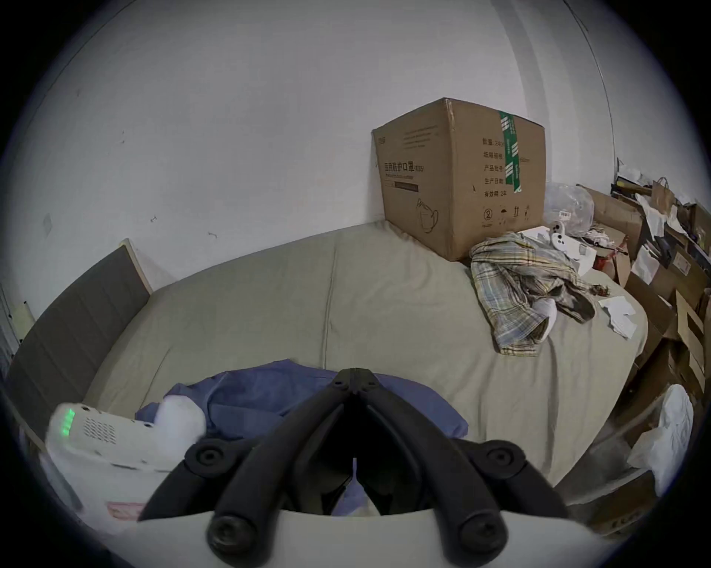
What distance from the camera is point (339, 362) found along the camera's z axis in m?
0.366

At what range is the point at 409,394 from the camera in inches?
10.30

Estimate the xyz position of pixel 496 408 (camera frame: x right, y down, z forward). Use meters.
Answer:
(0.210, 0.184, 0.231)

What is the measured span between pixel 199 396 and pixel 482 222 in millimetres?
847

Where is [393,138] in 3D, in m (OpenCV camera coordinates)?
(0.158, -0.604, 0.728)

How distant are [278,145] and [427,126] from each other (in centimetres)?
68.3

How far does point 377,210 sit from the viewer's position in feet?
3.621

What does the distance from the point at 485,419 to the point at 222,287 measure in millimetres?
893

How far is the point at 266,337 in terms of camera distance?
449 millimetres

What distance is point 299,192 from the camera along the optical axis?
0.954 metres

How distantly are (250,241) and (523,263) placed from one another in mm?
1136

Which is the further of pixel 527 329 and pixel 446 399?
pixel 527 329

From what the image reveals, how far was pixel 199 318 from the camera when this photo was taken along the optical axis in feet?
1.837

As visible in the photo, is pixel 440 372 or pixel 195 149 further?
pixel 195 149

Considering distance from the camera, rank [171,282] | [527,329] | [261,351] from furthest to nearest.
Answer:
[171,282]
[261,351]
[527,329]

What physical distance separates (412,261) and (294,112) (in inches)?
34.51

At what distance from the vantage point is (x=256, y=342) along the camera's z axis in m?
0.437

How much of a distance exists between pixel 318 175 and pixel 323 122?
0.274m

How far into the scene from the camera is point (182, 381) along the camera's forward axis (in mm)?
343

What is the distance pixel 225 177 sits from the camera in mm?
806

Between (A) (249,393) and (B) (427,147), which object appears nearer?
(A) (249,393)

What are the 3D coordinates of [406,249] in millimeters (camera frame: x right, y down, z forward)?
(185, -128, 735)

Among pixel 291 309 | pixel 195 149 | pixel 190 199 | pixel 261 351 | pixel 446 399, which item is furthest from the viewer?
pixel 190 199
